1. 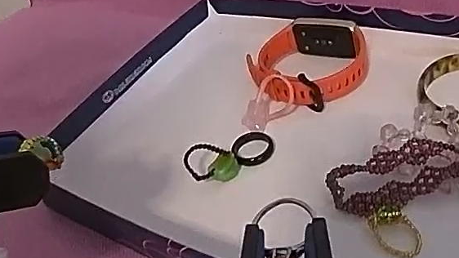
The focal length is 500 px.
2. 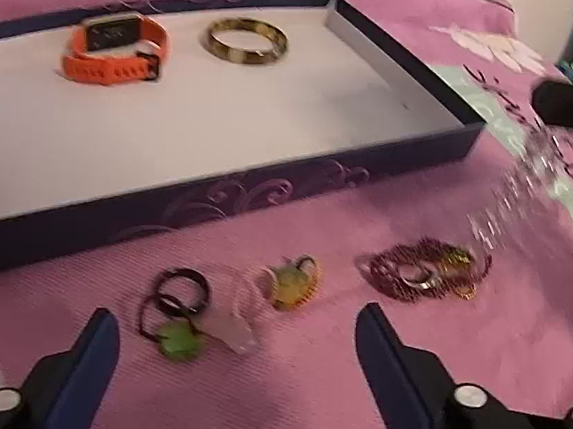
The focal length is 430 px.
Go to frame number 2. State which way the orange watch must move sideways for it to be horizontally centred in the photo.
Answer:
Right
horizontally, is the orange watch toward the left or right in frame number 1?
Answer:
Right
